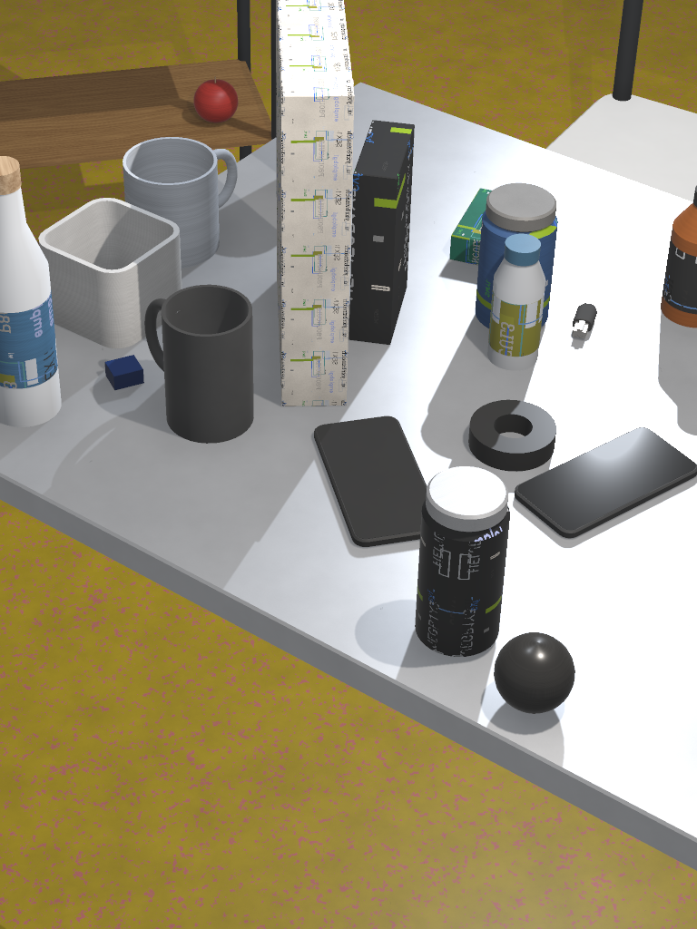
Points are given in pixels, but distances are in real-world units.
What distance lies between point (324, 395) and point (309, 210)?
0.595 ft

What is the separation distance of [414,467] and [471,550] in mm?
237

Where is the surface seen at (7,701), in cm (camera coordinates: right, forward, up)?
(-44.6, 251.0, -31.0)

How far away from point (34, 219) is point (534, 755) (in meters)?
2.30

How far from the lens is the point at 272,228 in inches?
72.36

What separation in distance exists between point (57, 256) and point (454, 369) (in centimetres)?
35.6

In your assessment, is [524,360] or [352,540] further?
[524,360]

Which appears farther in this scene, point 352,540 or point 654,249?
point 654,249

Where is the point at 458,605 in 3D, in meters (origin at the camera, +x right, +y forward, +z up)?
(0.078, 1.354, -0.100)

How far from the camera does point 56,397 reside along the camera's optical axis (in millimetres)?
1599

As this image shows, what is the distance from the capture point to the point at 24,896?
226.7 cm

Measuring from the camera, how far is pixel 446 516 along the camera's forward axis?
131.1 cm

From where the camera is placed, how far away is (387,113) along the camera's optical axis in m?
2.02

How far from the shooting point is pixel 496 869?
231.2 cm

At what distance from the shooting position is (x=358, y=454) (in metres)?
1.56

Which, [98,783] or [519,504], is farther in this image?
[98,783]

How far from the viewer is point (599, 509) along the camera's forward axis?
151.3 centimetres
